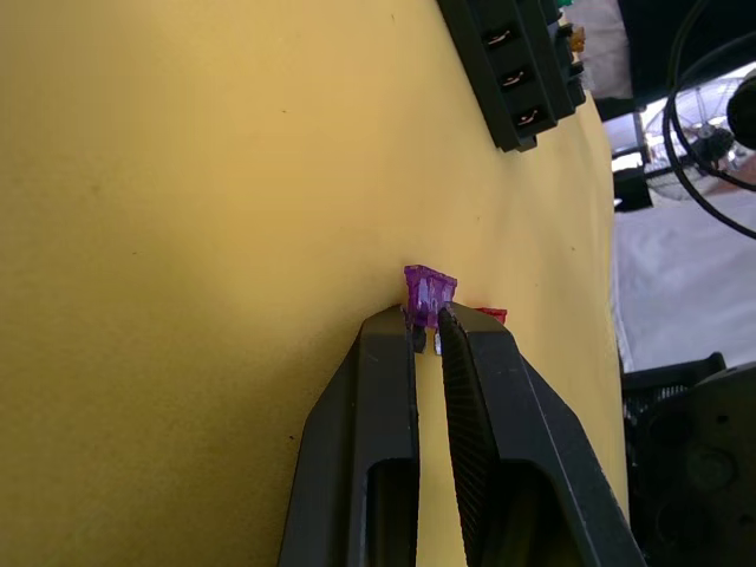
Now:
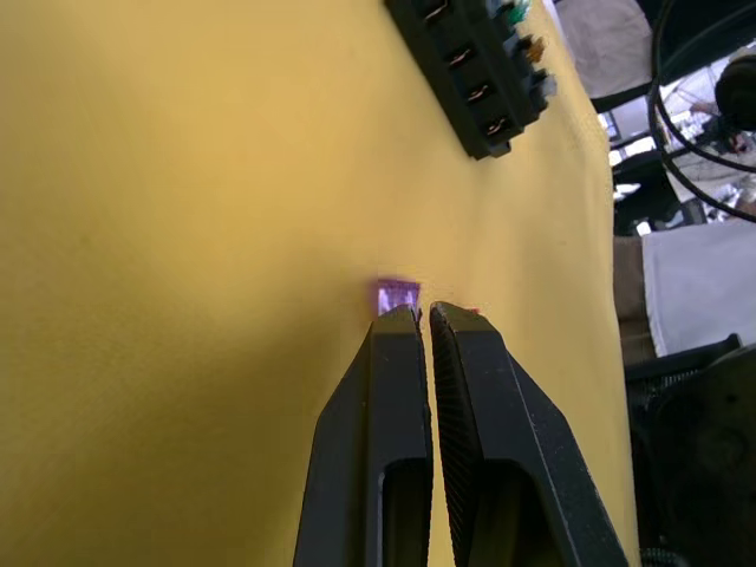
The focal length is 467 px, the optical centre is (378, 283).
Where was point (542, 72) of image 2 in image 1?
[580, 64]
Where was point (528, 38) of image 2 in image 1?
[569, 26]
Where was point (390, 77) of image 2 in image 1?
[426, 51]
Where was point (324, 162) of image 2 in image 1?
[361, 136]
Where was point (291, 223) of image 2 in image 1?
[326, 203]
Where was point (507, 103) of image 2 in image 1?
[544, 93]
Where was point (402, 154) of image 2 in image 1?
[436, 137]
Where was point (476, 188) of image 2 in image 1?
[501, 182]
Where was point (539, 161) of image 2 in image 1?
[555, 160]
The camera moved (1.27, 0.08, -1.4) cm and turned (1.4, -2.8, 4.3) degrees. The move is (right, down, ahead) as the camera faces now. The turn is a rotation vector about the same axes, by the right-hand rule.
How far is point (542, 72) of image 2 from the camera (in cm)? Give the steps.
In image 1: (580, 64)
Lens distortion: small
Without the rotation = (580, 64) rotated by (-1.4, 2.8, -4.3) degrees = (588, 58)
Parallax in x = 588 - 542 = 46 px
Pixels from centre = 588 - 378 = 210 px
Depth = (focal length * move right - pixels from centre * move ahead) / parallax = (467 * 1.27 - 210 * (-1.4)) / 46 = (593.09 - (-294)) / 46 = 887.09 / 46 = 19.3 cm
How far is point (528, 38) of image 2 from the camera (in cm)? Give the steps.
In image 1: (569, 26)
Lens distortion: small
Without the rotation = (569, 26) rotated by (-1.4, 2.8, -4.3) degrees = (574, 21)
Parallax in x = 574 - 528 = 46 px
Pixels from centre = 574 - 378 = 196 px
Depth = (focal length * move right - pixels from centre * move ahead) / parallax = (467 * 1.27 - 196 * (-1.4)) / 46 = (593.09 - (-274.4)) / 46 = 867.49 / 46 = 18.9 cm
